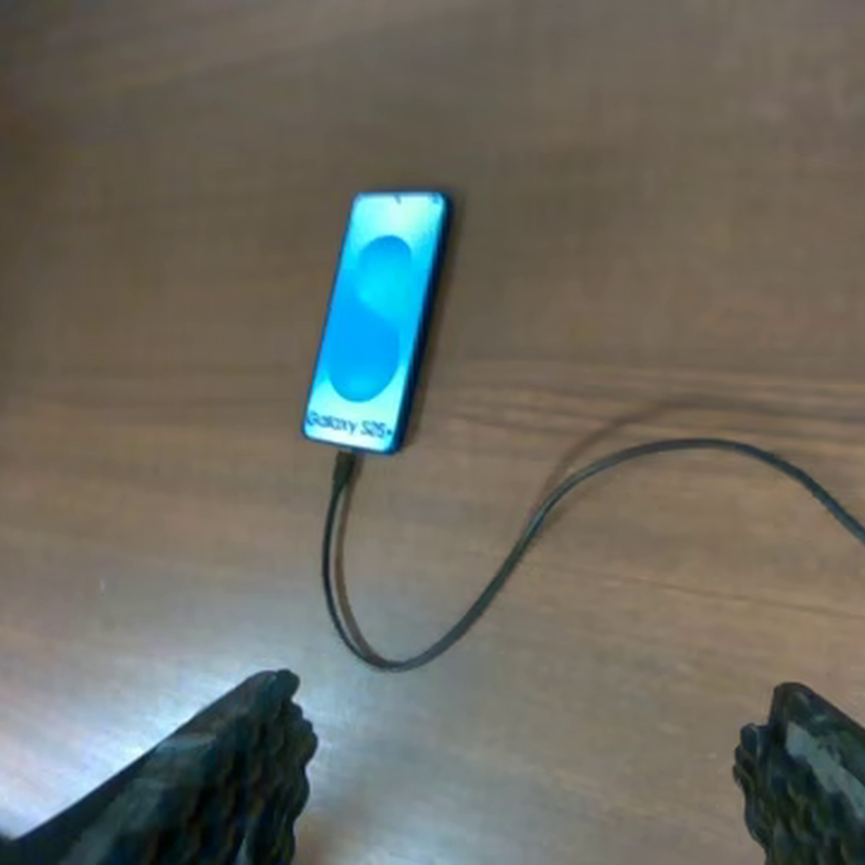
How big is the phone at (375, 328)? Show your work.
Real span ≈ 15.8 cm
Edges: (350, 446), (404, 192)
Apparent span = sqrt((404 - 350)^2 + (446 - 192)^2) = 260 px
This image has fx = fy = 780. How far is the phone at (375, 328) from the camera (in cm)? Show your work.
Distance = focal length * real span / apparent span = 780 * 15.8 / 260 = 47.4 cm
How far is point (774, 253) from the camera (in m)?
0.376
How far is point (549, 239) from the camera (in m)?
0.436
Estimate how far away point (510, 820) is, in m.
0.387
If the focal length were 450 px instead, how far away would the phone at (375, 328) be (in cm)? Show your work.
Distance = focal length * real span / apparent span = 450 * 15.8 / 260 = 27.3 cm
